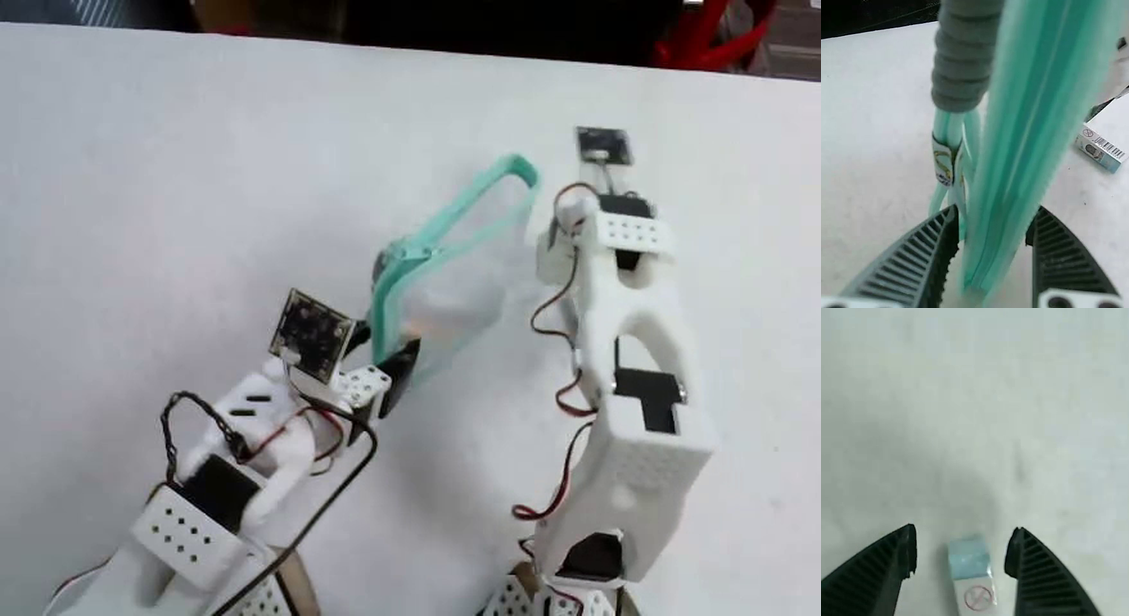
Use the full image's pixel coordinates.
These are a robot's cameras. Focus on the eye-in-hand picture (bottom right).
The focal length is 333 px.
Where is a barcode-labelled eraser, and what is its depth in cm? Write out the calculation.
Location: (972, 601)
Edge pixels: (957, 604), (995, 598)
Size in the image = √((995 − 957)² + (604 − 598)²) = 38 px
Physical size ≈ 1.9 cm
Distance = focal length × physical size ÷ size in the image = 333 × 1.9 ÷ 38 = 16.6 cm
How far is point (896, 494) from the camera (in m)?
0.156
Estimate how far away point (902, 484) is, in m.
0.155
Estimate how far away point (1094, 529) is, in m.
0.165
